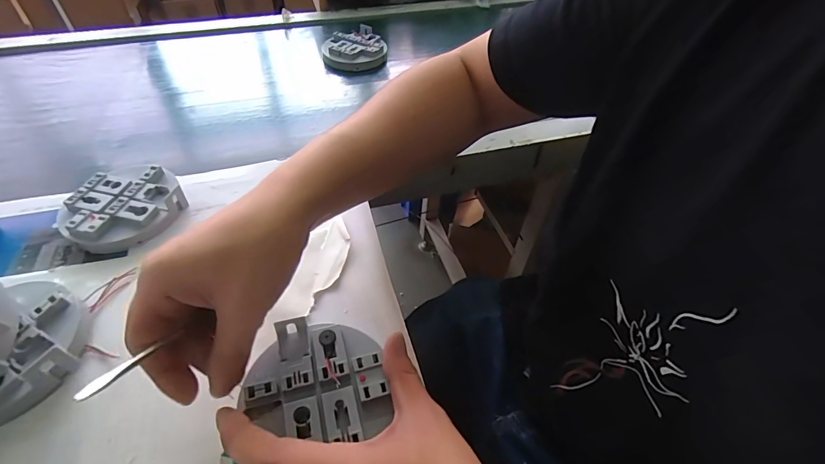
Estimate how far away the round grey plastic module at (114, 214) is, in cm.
38.7
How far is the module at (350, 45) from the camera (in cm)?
65.1
